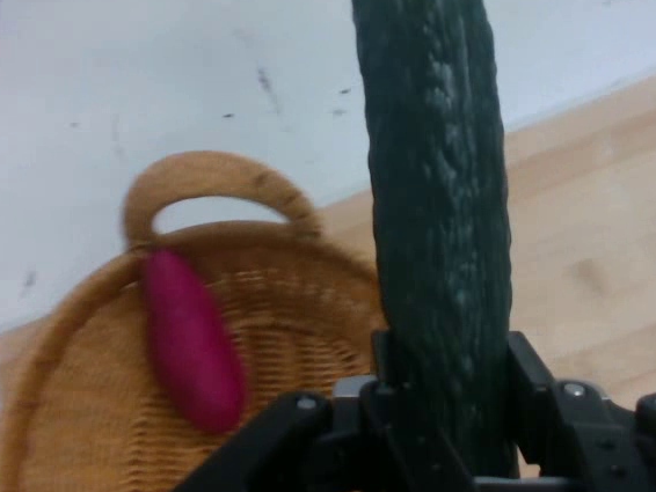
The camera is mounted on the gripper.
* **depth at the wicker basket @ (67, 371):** 38.4 centimeters
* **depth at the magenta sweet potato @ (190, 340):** 35.8 centimeters
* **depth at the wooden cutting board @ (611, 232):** 41.3 centimeters
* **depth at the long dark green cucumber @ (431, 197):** 14.8 centimeters
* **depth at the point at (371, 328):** 40.8 centimeters
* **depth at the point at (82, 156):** 48.3 centimeters
